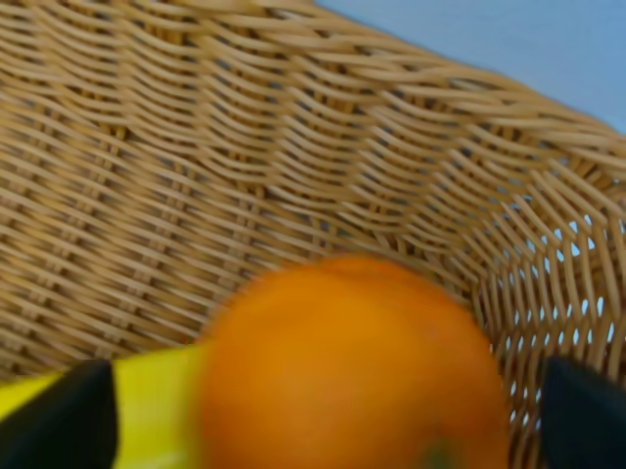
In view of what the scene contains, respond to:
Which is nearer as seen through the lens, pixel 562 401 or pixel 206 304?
pixel 562 401

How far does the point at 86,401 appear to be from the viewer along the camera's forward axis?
10.5 cm

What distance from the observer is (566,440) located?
4.27 inches

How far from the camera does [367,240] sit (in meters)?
0.215

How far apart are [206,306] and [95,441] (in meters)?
0.100

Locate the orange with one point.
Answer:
(353, 371)

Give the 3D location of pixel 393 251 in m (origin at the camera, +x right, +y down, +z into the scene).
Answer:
(0.029, 0.005, 0.215)

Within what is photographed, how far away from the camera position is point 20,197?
20.4 centimetres

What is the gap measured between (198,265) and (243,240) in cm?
1.8

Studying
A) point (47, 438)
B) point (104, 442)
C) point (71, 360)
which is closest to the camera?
point (47, 438)

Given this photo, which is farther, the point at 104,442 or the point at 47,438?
the point at 104,442

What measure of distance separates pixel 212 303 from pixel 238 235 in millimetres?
26

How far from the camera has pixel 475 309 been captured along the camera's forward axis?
0.214 meters

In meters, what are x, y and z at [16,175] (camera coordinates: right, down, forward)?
(-0.102, -0.022, 0.205)

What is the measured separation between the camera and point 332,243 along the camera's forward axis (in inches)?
8.46

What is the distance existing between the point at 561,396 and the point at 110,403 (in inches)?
3.38

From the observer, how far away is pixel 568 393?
107 mm

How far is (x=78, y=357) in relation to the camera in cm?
20.1
